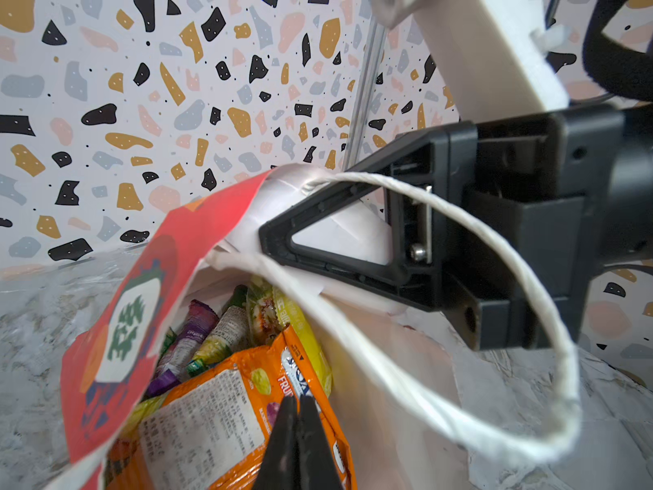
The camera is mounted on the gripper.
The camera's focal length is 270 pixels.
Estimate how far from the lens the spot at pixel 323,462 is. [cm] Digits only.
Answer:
6.3
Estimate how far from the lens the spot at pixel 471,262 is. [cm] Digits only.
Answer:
10.4
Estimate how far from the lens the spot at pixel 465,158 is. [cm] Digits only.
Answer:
10.0
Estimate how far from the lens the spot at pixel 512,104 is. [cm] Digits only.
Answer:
10.1
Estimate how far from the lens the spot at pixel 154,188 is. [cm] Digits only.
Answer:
49.3
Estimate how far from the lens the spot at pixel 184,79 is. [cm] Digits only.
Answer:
45.1
